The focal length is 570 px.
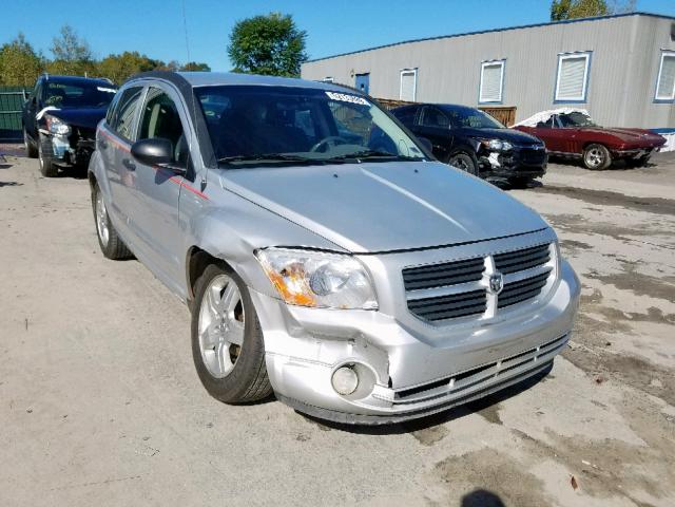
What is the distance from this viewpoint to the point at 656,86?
66.0 ft

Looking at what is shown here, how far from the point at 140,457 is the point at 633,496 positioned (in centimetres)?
215

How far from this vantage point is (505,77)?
77.4 ft

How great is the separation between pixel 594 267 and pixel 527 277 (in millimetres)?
3494

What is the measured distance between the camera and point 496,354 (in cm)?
258

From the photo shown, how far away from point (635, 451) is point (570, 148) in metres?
14.6

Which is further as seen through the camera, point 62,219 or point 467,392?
point 62,219

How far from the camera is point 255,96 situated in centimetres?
379

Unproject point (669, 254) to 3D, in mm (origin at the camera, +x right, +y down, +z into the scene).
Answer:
(3783, 6, 6547)

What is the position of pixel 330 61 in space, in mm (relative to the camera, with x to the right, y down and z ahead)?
(-431, -12026, 36062)

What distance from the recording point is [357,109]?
14.2ft

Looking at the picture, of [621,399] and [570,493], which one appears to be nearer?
[570,493]

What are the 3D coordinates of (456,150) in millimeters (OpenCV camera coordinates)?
(2316, -2007, 11203)

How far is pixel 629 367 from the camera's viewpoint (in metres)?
3.65

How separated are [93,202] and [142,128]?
1.98 m

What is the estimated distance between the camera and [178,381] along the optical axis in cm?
327

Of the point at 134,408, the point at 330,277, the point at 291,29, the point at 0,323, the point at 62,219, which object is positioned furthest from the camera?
the point at 291,29

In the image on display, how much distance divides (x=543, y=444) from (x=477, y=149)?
8.63 meters

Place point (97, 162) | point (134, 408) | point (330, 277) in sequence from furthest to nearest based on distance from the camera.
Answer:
point (97, 162) → point (134, 408) → point (330, 277)

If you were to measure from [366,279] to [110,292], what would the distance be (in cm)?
304

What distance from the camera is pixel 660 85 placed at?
20312 millimetres

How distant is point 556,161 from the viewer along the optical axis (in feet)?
56.7

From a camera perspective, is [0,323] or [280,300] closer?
[280,300]
